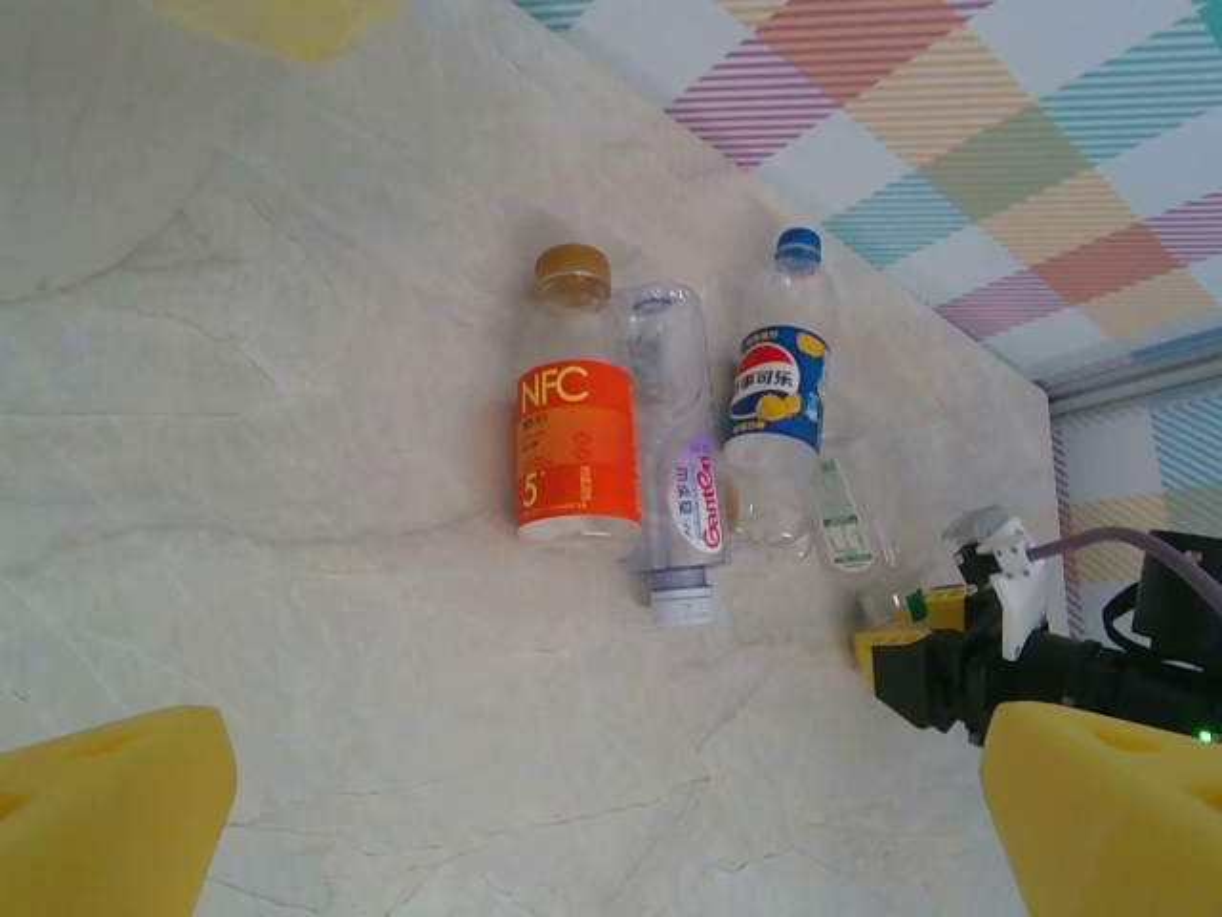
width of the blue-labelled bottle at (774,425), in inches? Approximately 2.1 inches.
